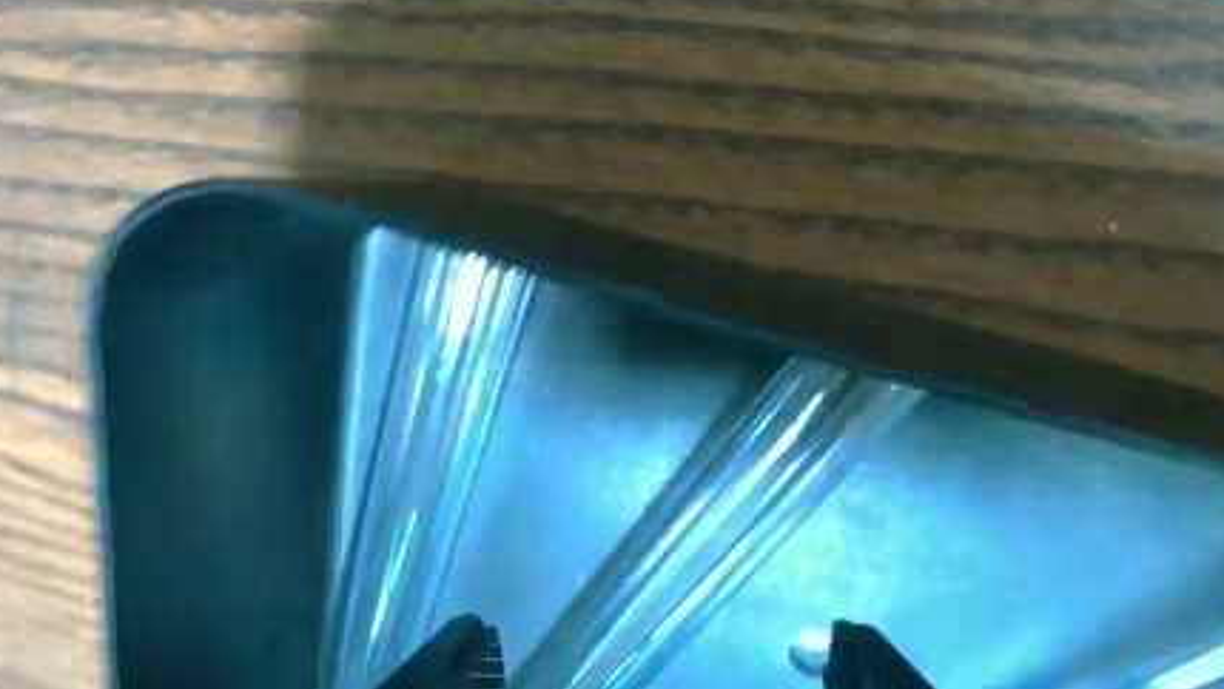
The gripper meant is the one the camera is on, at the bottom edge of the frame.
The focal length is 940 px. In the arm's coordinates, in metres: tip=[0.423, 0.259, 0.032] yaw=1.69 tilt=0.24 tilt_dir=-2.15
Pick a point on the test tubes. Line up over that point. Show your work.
Test tubes: pixel (707, 511)
Going straight down, the gripper lands at: (722, 487)
Offset right in the picture ≈ -0.003 m
Offset up in the picture ≈ -0.005 m
Picture right, in the arm's axes = (cos(yaw), sin(yaw)) = (cos(1.69), sin(1.69)) = (-0.119, 0.993)
Picture up, in the arm's axes = (-sin(yaw), cos(yaw)) = (-0.993, -0.119)
Move = offset right × picture right + offset up × picture up = -0.003 × (-0.119, 0.993) + (-0.005) × (-0.993, -0.119) = (0.005, -0.002) m
Target = tip + move = (0.423, 0.259) + (0.005, -0.002) = (0.428, 0.257) m
Distance to move = √(0.005² + (-0.002)²) = 0.005 m
Already lined up (within 0.02 m)? 0.005 < 0.02, so yes
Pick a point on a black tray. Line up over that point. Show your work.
Black tray: pixel (180, 579)
Going straight down, the gripper lands at: (722, 487)
Offset right in the picture ≈ -0.072 m
Offset up in the picture ≈ -0.007 m
Picture right, in the arm's axes = (cos(yaw), sin(yaw)) = (cos(1.69), sin(1.69)) = (-0.119, 0.993)
Picture up, in the arm's axes = (-sin(yaw), cos(yaw)) = (-0.993, -0.119)
Move = offset right × picture right + offset up × picture up = -0.072 × (-0.119, 0.993) + (-0.007) × (-0.993, -0.119) = (0.016, -0.071) m
Target = tip + move = (0.423, 0.259) + (0.016, -0.071) = (0.439, 0.188) m
Distance to move = √(0.016² + (-0.071)²) = 0.073 m
Already lined up (within 0.02 m)? 0.073 ≥ 0.02, so no
